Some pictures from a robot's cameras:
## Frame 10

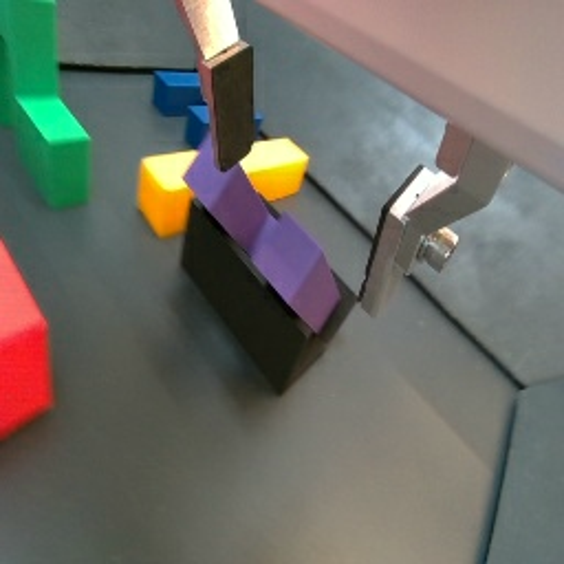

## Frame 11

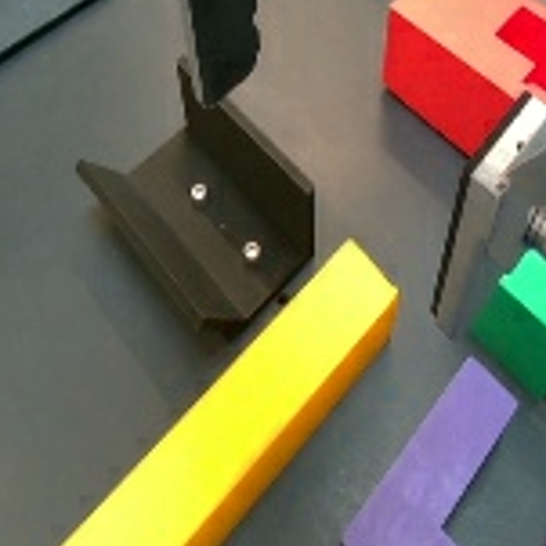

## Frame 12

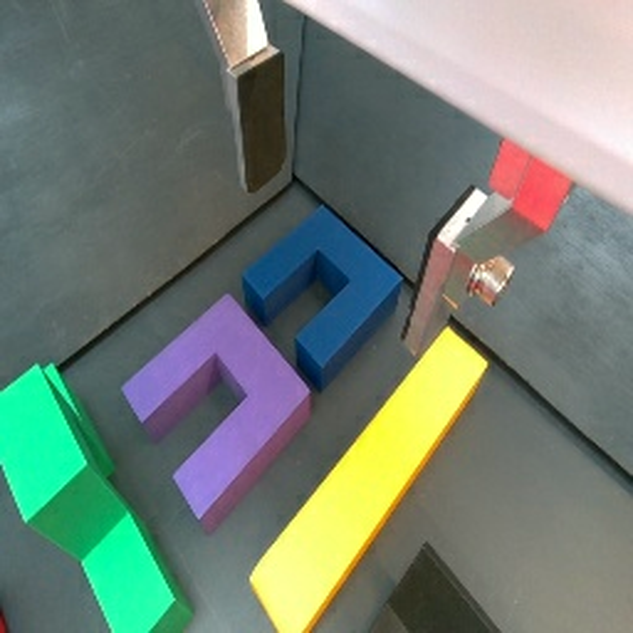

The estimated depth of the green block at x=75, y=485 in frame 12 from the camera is 187 mm.
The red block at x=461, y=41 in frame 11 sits 358 mm from the camera.
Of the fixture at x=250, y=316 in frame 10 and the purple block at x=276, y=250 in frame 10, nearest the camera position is the purple block.
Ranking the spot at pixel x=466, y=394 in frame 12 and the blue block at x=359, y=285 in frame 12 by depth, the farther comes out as the blue block at x=359, y=285 in frame 12.
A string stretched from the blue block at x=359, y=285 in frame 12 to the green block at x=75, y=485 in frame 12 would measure 228 mm.
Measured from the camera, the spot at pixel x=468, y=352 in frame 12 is 292 mm away.
